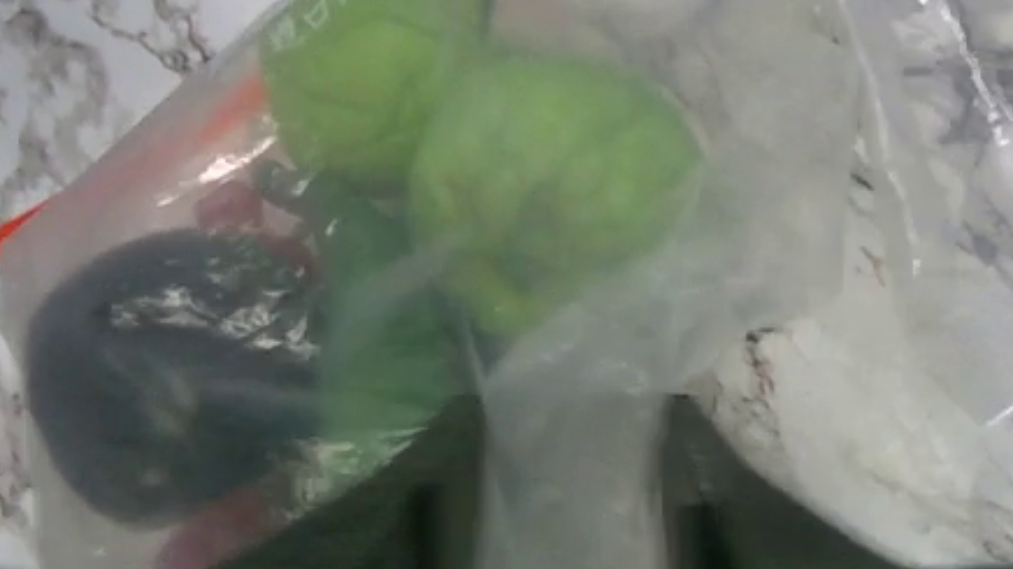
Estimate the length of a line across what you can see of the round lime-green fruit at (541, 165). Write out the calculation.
Real span ≈ 5.7 cm
Endpoints: (477, 69), (611, 270)
Span in pixels = √((611 − 477)² + (270 − 69)²) = 242 px
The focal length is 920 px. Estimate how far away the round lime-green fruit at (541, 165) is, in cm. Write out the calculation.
Depth = focal length × real span ÷ span in pixels = 920 × 5.7 ÷ 242 = 21.7 cm
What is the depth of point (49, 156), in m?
0.34
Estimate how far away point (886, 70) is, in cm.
24.7
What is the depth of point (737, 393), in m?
0.23
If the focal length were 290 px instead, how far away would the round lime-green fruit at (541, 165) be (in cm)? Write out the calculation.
Depth = focal length × real span ÷ span in pixels = 290 × 5.7 ÷ 242 = 6.8 cm
